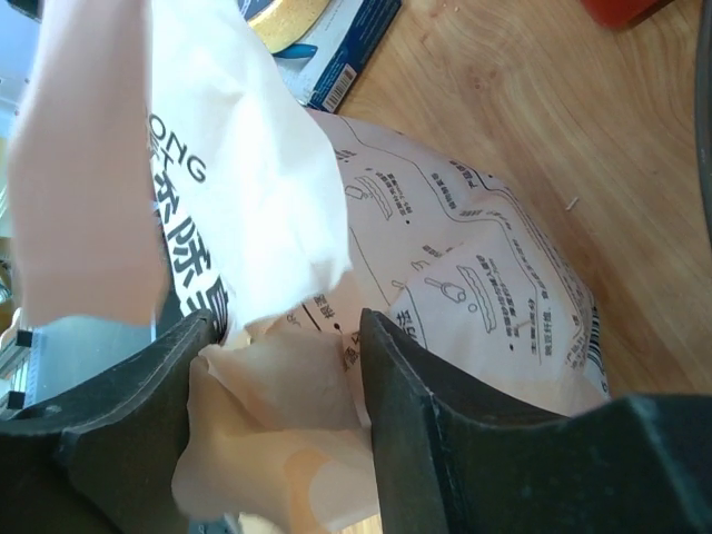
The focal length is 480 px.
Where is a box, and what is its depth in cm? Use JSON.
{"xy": [345, 33], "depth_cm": 38.3}
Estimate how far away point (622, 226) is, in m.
0.234
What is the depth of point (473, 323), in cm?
16.0
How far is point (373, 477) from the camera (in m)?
0.130
